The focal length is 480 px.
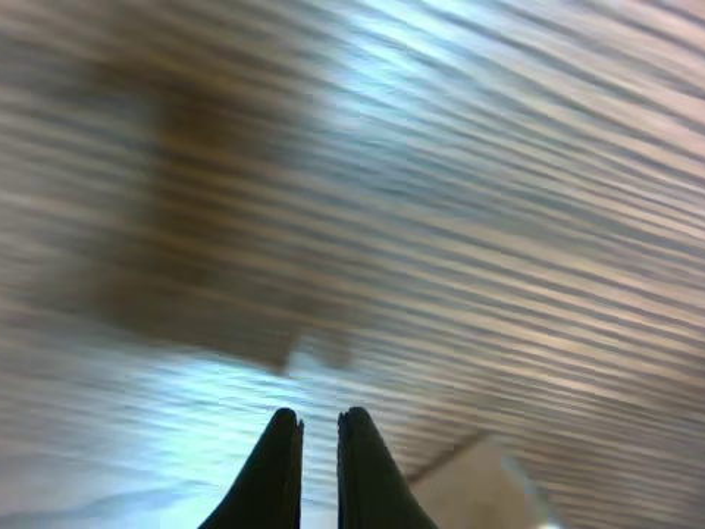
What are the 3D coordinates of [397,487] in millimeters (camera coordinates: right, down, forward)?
(6, 30, 65)

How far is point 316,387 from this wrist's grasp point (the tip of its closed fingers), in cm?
1.7

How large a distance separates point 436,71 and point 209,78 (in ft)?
0.144

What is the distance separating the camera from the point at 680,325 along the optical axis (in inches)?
4.90

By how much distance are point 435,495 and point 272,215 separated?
8.5 centimetres

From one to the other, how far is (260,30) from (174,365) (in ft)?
0.233

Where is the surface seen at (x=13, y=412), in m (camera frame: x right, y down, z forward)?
(-0.075, 0.033, 0.099)

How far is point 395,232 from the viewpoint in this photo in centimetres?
10.3

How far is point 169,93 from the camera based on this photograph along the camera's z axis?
0.086 meters

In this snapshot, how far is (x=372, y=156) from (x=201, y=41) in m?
0.039

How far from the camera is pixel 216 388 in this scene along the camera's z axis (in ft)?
0.350

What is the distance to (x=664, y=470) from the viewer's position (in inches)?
5.48

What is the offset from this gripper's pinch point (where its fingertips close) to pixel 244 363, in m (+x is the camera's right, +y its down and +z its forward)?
(-0.016, -0.012, 0.011)

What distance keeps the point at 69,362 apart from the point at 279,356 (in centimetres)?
4.5

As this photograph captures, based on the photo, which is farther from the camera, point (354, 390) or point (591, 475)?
point (591, 475)

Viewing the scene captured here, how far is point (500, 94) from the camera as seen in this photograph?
98mm

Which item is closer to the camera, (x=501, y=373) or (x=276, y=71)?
(x=276, y=71)

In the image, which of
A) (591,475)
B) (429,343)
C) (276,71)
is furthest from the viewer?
(591,475)

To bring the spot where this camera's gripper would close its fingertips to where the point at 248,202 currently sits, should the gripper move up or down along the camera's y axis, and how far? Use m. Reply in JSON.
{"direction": "up", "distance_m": 0.047}

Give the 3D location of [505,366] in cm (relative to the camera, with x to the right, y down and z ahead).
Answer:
(3.7, 2.5, 11.9)

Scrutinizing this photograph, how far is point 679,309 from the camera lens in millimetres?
123

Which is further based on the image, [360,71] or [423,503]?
[423,503]

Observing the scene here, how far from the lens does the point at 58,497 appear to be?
10.8cm

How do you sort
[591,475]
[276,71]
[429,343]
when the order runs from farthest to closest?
[591,475], [429,343], [276,71]

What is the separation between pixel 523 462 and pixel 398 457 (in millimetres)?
35

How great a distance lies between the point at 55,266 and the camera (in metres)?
0.092

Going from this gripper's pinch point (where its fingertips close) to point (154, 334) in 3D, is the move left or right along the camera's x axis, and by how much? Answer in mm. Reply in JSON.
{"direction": "left", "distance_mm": 34}
